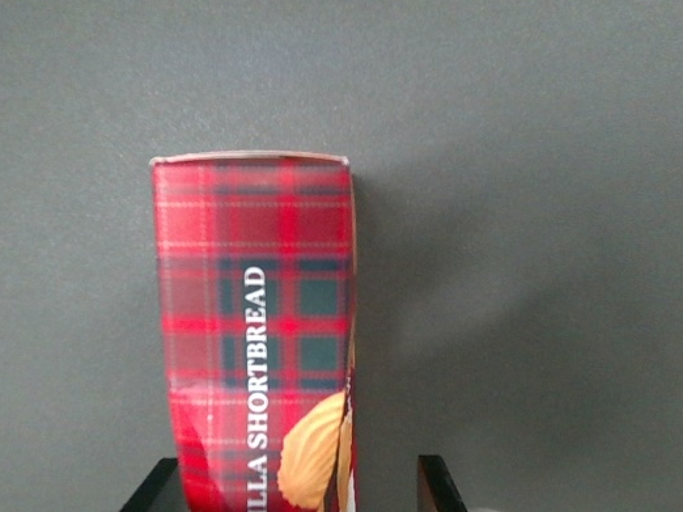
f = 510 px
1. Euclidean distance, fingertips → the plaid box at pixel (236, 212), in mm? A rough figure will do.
around 94 mm
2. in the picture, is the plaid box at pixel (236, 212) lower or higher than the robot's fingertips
higher
